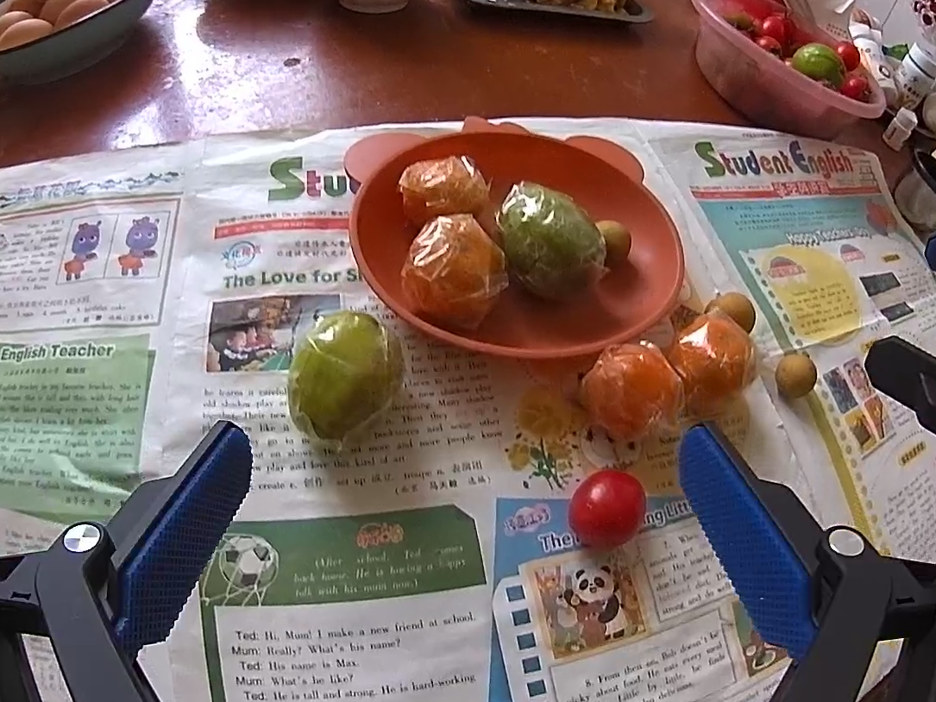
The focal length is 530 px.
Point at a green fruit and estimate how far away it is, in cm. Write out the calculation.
Position in the image: (349, 362)
Edge pixels: (294, 423), (388, 329)
Span in the image = √((388 - 294)² + (423 - 329)²) = 133 px
Physical span ≈ 4.7 cm
Depth = focal length · physical span / span in the image = 530 · 4.7 / 133 = 18.7 cm
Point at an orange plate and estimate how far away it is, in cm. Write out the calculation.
Position in the image: (637, 292)
Edge pixels: (353, 204), (681, 286)
Span in the image = √((681 - 353)² + (286 - 204)²) = 338 px
Physical span ≈ 15.4 cm
Depth = focal length · physical span / span in the image = 530 · 15.4 / 338 = 24.1 cm
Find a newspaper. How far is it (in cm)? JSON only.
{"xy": [402, 647], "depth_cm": 15.2}
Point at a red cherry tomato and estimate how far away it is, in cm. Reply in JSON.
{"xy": [603, 510], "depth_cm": 17.1}
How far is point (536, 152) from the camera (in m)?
0.282
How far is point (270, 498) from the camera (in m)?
0.177
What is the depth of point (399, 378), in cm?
18.5
